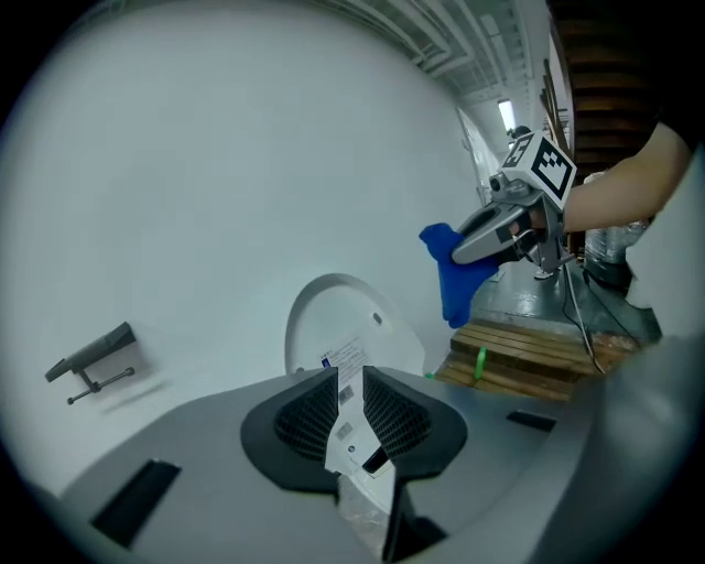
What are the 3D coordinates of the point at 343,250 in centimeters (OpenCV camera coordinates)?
(-2.6, -10.2, 50.9)

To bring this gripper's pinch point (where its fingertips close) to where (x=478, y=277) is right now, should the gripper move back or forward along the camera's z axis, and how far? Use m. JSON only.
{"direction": "forward", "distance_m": 0.078}

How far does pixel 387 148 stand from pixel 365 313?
2.323 ft

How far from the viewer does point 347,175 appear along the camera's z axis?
50.8cm

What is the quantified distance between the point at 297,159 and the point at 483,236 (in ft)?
1.60

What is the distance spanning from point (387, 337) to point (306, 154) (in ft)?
2.02

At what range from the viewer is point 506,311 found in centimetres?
106.2

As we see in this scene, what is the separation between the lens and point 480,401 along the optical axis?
0.05m

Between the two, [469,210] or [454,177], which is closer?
[454,177]

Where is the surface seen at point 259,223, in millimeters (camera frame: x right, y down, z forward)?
(-223, -147, 363)

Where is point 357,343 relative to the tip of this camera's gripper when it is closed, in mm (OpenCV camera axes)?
(9, 114, 342)

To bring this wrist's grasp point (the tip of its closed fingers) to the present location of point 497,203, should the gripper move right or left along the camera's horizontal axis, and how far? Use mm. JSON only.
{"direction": "right", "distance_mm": 195}

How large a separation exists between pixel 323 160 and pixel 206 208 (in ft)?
1.18

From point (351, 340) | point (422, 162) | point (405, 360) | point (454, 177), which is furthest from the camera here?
point (454, 177)

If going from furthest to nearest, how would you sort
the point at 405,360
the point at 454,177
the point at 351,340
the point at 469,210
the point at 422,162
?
1. the point at 469,210
2. the point at 454,177
3. the point at 422,162
4. the point at 405,360
5. the point at 351,340

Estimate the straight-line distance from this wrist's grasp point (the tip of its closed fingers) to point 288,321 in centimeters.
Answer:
25.7

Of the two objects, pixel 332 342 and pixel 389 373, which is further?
pixel 332 342

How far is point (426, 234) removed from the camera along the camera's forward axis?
19.7 centimetres

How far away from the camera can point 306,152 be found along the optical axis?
0.41 metres

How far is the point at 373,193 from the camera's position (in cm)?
57.6

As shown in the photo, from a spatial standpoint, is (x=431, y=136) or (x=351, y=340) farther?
(x=431, y=136)

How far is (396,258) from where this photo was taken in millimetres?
664

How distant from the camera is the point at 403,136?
674 mm

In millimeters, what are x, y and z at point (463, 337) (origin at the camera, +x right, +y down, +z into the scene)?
(850, 412, 1100)

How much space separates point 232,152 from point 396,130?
0.76 meters

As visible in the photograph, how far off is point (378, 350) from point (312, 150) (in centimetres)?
64.8

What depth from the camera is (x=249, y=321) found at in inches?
14.52
